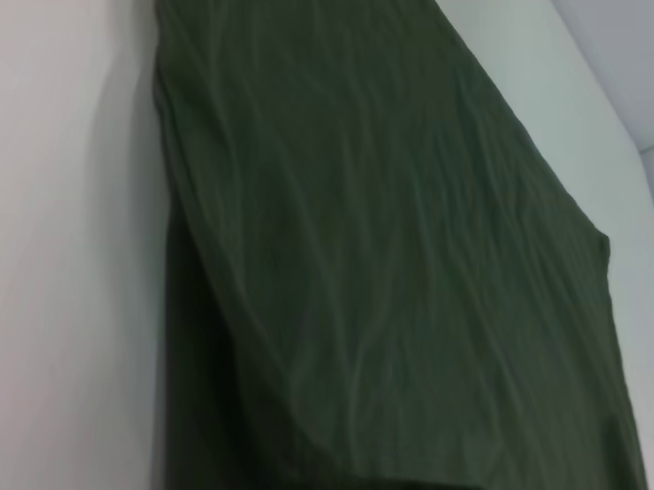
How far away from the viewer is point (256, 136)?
0.27m

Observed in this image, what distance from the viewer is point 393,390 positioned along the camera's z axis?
0.931 feet

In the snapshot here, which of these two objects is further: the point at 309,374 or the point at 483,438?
the point at 483,438

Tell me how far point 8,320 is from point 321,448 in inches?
4.34

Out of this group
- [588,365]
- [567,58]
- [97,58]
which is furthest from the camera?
[567,58]

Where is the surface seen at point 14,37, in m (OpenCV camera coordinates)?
(-0.086, -0.058, 0.197)

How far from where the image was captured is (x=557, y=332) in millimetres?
462

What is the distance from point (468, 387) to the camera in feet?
1.11

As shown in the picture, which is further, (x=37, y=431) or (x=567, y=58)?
(x=567, y=58)

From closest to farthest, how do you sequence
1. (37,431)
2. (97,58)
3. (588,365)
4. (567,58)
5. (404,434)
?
1. (37,431)
2. (97,58)
3. (404,434)
4. (588,365)
5. (567,58)

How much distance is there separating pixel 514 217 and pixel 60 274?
1.157 feet

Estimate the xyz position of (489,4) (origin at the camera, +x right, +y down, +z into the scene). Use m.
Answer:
(0.145, -0.216, 0.633)

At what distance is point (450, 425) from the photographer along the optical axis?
1.023 feet

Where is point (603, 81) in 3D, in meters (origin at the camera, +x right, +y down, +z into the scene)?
(0.378, -0.224, 0.966)

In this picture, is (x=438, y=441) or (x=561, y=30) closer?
(x=438, y=441)

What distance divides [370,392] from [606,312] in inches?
13.71

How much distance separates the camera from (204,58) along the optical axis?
10.15 inches

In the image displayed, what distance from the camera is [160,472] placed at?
0.606 ft

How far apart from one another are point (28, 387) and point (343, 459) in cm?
11.6

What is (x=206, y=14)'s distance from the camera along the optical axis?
269 mm

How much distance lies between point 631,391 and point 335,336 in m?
0.40

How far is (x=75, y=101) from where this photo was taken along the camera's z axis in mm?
207

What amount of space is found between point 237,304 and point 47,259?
0.06 meters
